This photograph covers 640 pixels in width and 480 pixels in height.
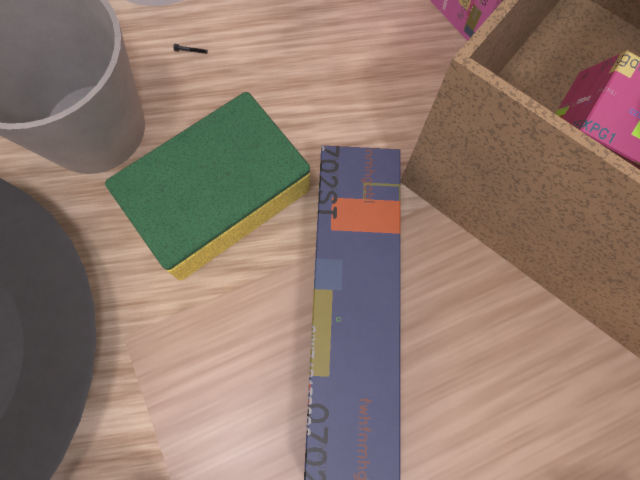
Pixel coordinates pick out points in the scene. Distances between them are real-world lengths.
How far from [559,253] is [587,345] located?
0.225 ft

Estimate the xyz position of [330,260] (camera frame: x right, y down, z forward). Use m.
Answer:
(0.005, 0.010, 0.253)

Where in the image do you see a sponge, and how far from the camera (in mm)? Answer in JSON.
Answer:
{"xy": [210, 185], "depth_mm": 270}

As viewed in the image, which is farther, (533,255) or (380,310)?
(533,255)

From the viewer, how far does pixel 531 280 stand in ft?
0.95

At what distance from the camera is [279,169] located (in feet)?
0.90

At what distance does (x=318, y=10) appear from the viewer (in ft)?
1.13

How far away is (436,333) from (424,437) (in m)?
0.06

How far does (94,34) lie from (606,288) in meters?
0.31

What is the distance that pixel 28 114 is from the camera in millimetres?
295

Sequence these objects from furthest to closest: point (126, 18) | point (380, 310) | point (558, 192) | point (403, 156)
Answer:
1. point (126, 18)
2. point (403, 156)
3. point (380, 310)
4. point (558, 192)

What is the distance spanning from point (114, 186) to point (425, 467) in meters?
0.22

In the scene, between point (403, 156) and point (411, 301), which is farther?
point (403, 156)

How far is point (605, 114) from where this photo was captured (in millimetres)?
217

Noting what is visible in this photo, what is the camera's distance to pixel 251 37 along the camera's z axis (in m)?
0.34

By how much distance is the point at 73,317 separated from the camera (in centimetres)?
26.2

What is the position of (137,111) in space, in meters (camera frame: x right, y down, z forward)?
(-0.107, -0.075, 0.291)

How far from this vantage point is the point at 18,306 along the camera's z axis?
0.28 m
